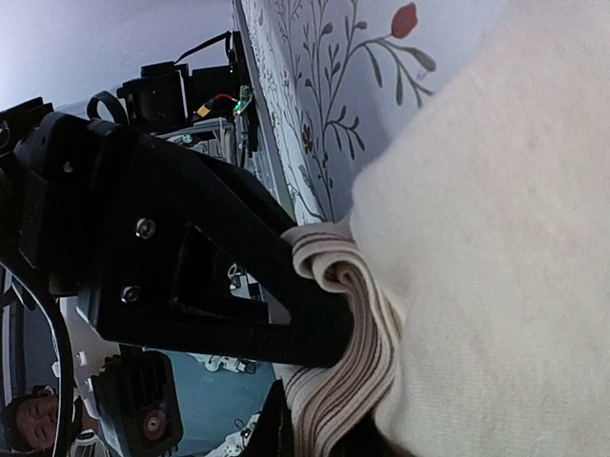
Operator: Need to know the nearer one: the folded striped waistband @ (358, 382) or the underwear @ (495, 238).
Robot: the underwear
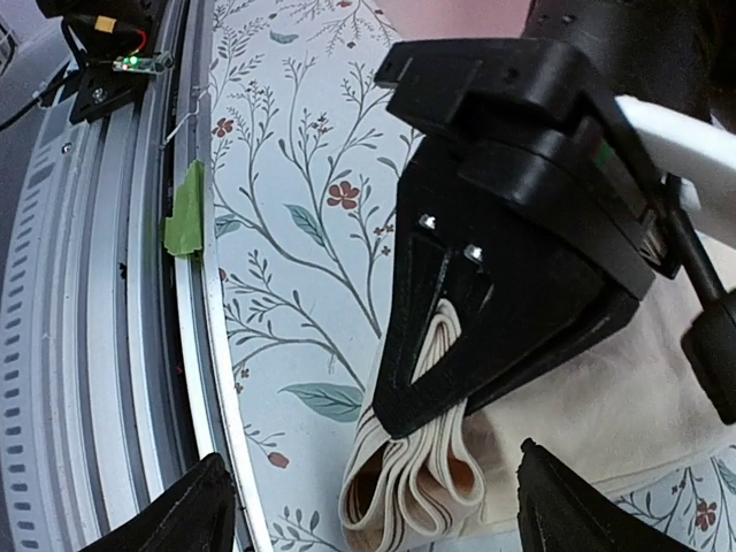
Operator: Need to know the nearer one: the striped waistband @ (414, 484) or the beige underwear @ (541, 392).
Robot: the striped waistband
